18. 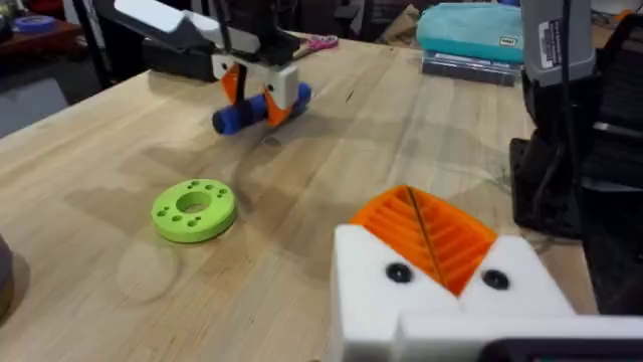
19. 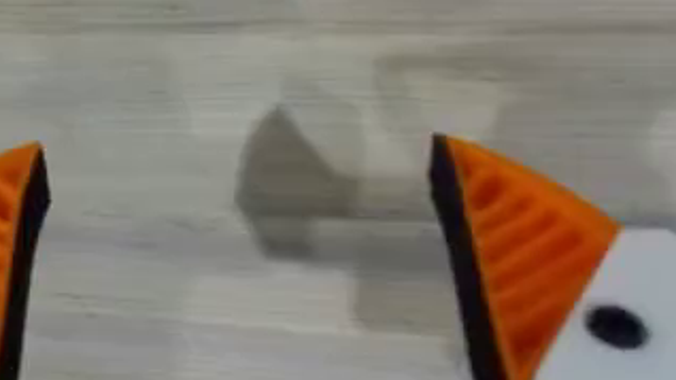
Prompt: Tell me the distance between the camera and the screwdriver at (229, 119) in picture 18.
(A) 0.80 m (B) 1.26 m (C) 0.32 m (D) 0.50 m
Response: D

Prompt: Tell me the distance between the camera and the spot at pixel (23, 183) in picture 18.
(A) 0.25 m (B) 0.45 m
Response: B

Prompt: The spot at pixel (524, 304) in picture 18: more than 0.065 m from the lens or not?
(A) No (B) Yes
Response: B

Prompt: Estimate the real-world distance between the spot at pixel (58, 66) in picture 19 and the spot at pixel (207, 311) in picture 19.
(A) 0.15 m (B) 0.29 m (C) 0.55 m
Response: A

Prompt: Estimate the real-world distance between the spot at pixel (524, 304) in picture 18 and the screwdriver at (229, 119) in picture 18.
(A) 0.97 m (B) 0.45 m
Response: B

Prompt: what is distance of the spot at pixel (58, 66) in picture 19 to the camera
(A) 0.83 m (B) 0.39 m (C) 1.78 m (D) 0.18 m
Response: B

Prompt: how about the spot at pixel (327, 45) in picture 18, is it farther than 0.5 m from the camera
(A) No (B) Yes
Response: B

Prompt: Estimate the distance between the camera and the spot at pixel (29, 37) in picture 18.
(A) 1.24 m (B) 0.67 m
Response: A

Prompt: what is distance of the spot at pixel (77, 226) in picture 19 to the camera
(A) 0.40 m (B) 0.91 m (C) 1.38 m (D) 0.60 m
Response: A

